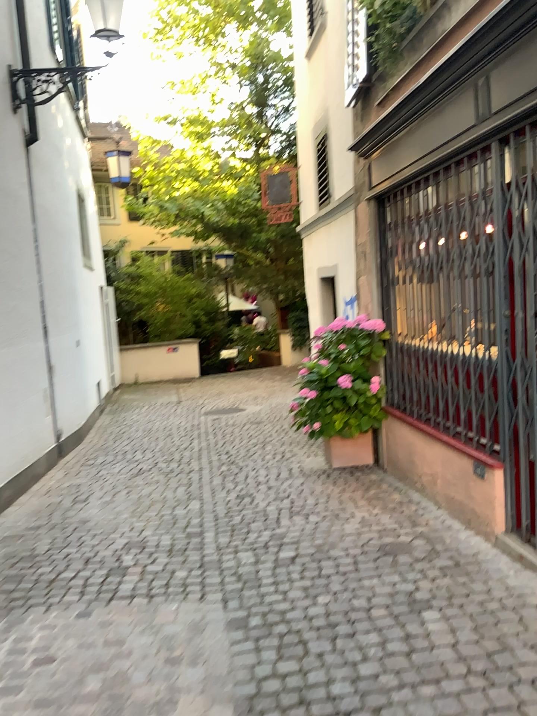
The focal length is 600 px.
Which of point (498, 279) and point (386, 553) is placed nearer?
point (498, 279)

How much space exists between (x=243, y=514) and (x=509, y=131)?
9.55ft

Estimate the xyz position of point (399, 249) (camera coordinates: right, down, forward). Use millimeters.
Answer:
(979, -746, 4406)

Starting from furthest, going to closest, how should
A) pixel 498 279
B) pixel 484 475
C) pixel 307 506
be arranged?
pixel 307 506 → pixel 484 475 → pixel 498 279

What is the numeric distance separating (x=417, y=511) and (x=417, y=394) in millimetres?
842

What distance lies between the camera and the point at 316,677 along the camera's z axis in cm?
225

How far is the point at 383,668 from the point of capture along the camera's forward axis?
7.43 ft

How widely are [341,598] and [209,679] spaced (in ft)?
2.66

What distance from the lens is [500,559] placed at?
10.1 ft

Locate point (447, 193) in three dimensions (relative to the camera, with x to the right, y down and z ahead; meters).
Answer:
(1.07, -0.93, 3.55)

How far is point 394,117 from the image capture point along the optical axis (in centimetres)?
391

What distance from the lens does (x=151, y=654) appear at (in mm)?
2479

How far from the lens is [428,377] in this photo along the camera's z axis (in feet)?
13.4

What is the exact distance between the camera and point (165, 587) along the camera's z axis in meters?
3.12

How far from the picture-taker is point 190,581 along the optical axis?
125 inches

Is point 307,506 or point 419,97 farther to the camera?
point 307,506

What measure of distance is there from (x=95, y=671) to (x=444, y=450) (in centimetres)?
242

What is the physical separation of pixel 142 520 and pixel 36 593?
1127 millimetres

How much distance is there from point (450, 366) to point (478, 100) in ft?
5.02

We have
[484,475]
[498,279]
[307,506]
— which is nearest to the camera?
[498,279]

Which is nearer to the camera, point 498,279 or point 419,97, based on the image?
point 498,279

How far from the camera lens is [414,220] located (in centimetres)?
407

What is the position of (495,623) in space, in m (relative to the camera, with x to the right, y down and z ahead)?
(0.96, 1.15, 2.51)
